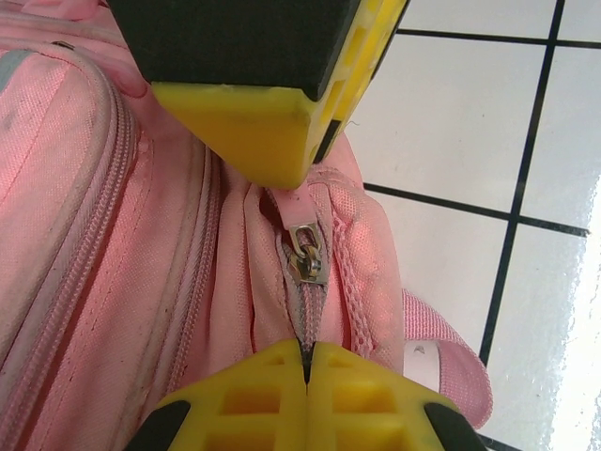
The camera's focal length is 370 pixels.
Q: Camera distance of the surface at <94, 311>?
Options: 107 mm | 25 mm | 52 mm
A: 107 mm
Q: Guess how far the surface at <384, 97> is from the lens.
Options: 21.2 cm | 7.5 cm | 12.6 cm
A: 21.2 cm
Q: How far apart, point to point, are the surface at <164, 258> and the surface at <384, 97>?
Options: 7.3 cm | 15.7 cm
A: 15.7 cm
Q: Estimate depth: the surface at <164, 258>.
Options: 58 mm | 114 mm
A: 114 mm
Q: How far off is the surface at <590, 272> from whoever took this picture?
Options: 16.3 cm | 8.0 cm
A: 16.3 cm
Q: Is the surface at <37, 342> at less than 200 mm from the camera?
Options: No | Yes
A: Yes
